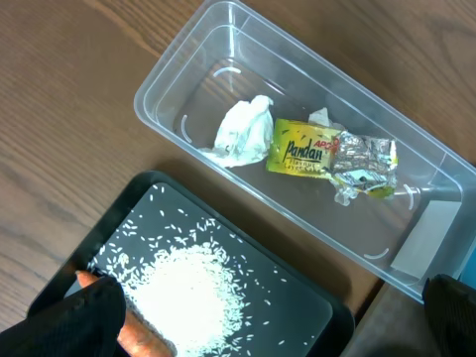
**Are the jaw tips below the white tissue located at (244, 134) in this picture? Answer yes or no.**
Yes.

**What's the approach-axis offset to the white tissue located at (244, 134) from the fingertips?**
Approximately 241 millimetres.

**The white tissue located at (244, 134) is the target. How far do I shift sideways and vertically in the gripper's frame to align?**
Left 28 millimetres, down 31 millimetres.

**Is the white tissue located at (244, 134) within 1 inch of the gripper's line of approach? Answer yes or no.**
No.

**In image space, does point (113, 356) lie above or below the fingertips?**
Below.

